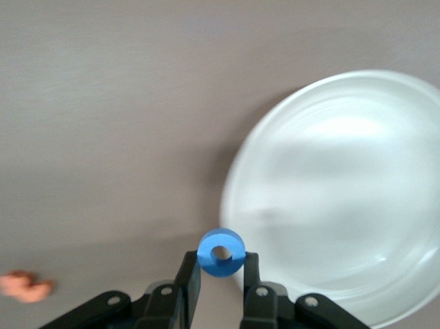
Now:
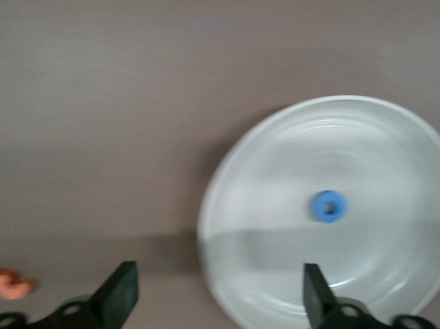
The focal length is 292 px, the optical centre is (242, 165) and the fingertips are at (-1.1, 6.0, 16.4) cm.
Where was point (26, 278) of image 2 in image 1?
[45, 279]
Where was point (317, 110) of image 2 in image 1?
[327, 91]
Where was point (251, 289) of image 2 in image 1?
[279, 280]
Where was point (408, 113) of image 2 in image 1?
[422, 86]
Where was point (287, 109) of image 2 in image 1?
[294, 95]
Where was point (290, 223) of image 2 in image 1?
[306, 218]
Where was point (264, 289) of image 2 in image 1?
[292, 278]
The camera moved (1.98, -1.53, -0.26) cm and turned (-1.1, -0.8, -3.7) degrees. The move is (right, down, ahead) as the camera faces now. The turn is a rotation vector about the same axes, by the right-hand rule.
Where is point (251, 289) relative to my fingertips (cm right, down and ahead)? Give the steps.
Match in image 1: (279, 280)
Lens distortion: small
Corrected for the turn = (279, 280) rotated by (1.1, 0.8, 3.7) degrees = (276, 276)
Disparity in x = 276 - 251 = 25 px
Pixels from centre = 276 - 242 = 34 px
Depth = (focal length * move right - pixels from centre * move ahead) / disparity = (292 * 1.98 - 34 * (-0.26)) / 25 = (578.16 - (-8.84)) / 25 = 587 / 25 = 23.5 cm
Right of the camera = (x - centre x) * depth / focal length = (251 - 242) * 23.5 / 292 = 0.7 cm
Down from the camera = (y - centre y) * depth / focal length = (289 - 165) * 23.5 / 292 = 10.0 cm
Offset = (right, down, depth) - fingertips = (0.7, 10.0, 23.5) - (-1.1, 6.0, 16.4) = (1.8, 4.0, 7.1) cm
Between the fingers? no
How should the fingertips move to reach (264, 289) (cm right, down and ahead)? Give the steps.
Match in image 1: (292, 278)
Lens distortion: small
Corrected for the turn = (292, 278) rotated by (1.1, 0.8, 3.7) degrees = (289, 275)
Disparity in x = 289 - 264 = 25 px
Pixels from centre = 289 - 242 = 47 px
Depth = (focal length * move right - pixels from centre * move ahead) / disparity = (292 * 1.98 - 47 * (-0.26)) / 25 = (578.16 - (-12.22)) / 25 = 590.38 / 25 = 23.6 cm
Right of the camera: about 1.8 cm
Down from the camera: about 10.2 cm
Offset = (right, down, depth) - fingertips = (1.8, 10.2, 23.6) - (-1.1, 6.0, 16.4) = (2.9, 4.2, 7.2) cm
Between the fingers? no
